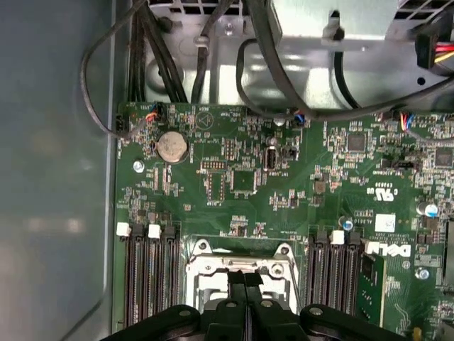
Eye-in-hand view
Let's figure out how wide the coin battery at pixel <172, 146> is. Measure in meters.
0.021 meters
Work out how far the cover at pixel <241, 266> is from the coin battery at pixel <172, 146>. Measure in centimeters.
9.1 centimeters
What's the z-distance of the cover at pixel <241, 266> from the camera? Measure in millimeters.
184 millimeters
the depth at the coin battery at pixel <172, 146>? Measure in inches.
7.3 inches
